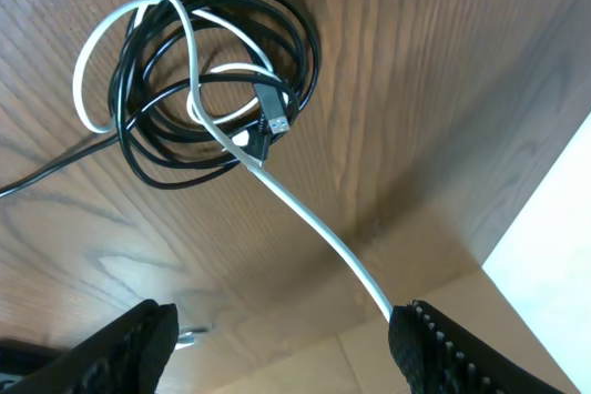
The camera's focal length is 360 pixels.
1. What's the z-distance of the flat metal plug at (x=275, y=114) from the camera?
232 mm.
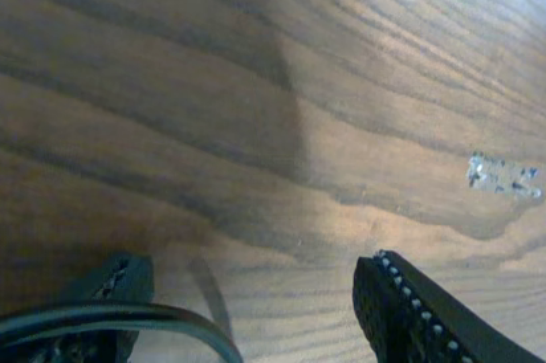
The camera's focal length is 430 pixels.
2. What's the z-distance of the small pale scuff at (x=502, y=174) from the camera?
211 mm.
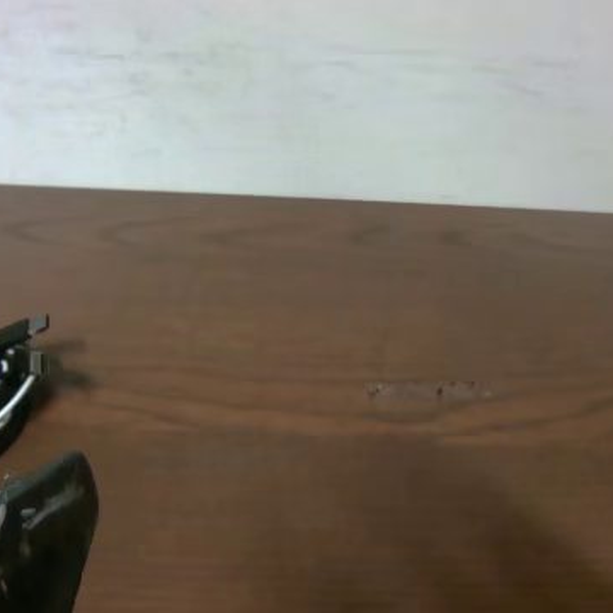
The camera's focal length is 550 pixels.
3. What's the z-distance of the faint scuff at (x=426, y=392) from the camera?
360 mm.
